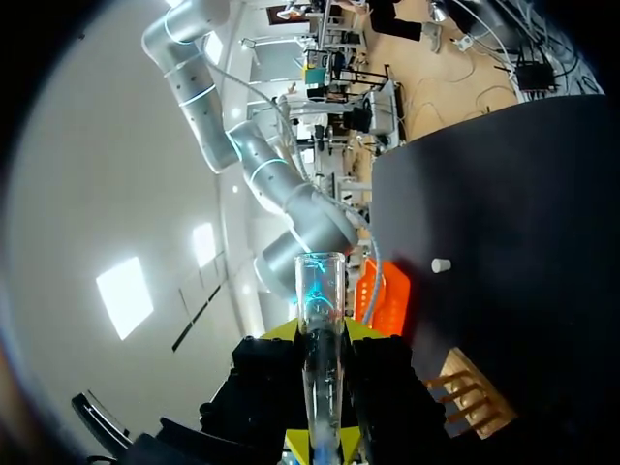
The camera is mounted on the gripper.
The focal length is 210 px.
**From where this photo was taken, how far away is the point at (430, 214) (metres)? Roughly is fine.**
Maybe 0.33 metres.

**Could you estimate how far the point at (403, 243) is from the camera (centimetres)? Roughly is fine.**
The point at (403, 243) sits about 44 centimetres away.

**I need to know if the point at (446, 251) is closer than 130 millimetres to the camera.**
nope

